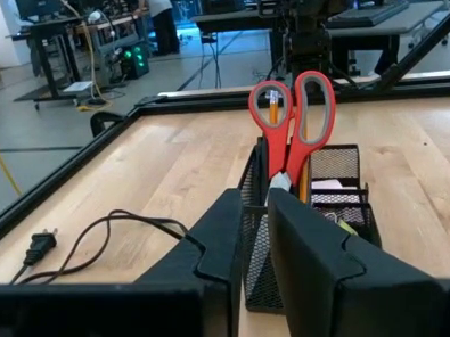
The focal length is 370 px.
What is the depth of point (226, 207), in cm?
9.0
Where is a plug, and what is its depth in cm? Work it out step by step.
Position in the image: (42, 239)
Endpoints: (24, 259), (54, 229)
Apparent size = sqrt((54 - 24)**2 + (259 - 229)**2) = 42 px
True size ~ 4.5 cm
Distance from the camera = focal length * true size / apparent size = 370 * 4.5 / 42 = 39.6 cm
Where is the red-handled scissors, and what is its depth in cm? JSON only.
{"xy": [285, 159], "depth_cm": 31.7}
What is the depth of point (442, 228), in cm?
35.7
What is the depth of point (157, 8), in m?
4.915
